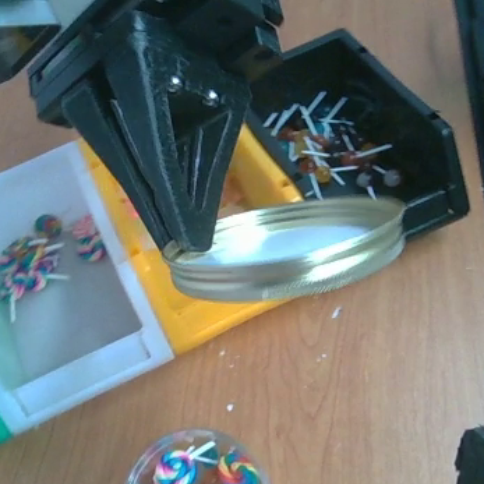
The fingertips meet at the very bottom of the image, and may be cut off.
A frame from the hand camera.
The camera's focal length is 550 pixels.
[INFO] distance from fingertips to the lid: 11.6 cm
